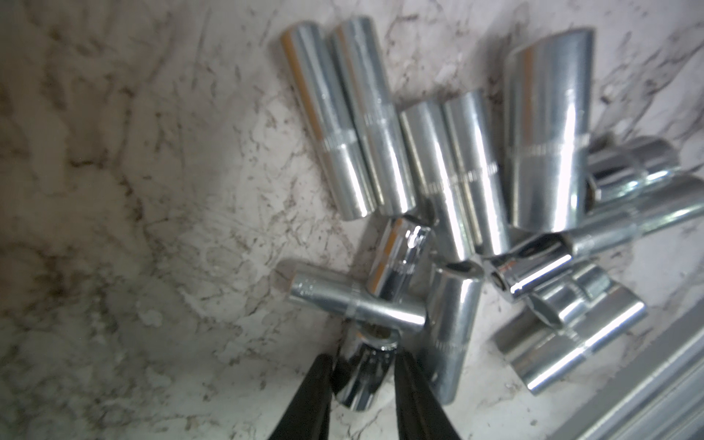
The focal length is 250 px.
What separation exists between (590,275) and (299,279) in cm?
9.7

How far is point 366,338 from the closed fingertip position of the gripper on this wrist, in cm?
2.6

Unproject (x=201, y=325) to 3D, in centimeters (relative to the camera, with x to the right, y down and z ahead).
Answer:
(-5.2, 3.2, 8.2)

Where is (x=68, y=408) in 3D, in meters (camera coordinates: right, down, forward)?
(-0.102, 0.060, 0.086)

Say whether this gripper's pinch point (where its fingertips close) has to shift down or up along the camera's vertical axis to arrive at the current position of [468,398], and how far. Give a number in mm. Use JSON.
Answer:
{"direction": "down", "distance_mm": 19}

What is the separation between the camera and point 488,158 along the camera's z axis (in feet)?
0.219

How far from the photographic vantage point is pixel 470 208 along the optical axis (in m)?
0.071

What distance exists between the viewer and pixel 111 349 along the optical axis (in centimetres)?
8.1

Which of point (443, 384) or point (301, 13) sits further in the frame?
point (443, 384)

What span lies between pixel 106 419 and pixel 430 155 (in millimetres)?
141

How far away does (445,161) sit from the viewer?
67 mm

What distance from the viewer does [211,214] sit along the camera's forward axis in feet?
0.236

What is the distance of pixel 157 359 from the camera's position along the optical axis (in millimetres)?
84

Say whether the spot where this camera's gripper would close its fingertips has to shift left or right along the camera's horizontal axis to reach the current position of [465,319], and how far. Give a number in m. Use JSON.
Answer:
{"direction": "right", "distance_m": 0.033}

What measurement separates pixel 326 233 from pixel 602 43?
0.094 meters

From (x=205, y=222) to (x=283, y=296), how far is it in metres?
0.032

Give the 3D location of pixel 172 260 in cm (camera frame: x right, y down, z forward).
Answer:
(-5.7, 1.0, 7.5)

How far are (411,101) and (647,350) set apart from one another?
14.5 cm

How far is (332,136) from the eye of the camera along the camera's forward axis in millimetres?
61

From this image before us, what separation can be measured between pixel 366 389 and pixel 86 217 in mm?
95

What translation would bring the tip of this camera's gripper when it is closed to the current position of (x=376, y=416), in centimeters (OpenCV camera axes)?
(0.7, 2.4, 0.6)

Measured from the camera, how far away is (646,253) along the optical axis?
9.2 centimetres

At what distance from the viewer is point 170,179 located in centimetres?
6.8
